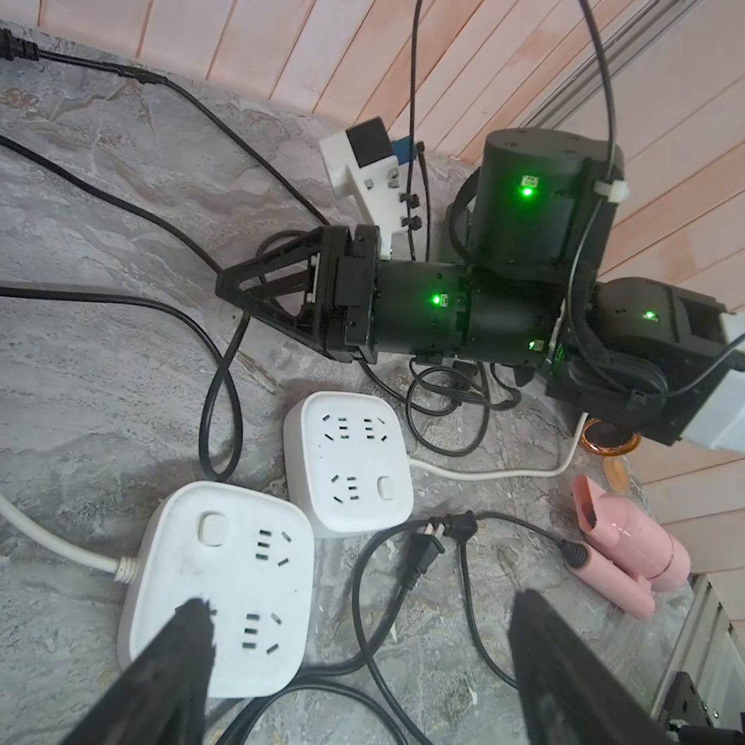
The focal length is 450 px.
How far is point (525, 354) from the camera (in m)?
0.256
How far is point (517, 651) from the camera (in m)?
0.090
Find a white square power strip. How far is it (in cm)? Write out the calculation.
Pixel: (225, 551)
Edge pixels: (139, 572), (309, 612)
Span in pixels = √((309 - 139)² + (612 - 572)²) = 175 px
Real span ≈ 9.6 cm
Depth = focal length · real span / span in pixels = 450 · 9.6 / 175 = 24.7 cm
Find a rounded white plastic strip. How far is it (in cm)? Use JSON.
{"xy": [123, 567], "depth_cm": 22.4}
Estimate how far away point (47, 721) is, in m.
0.200
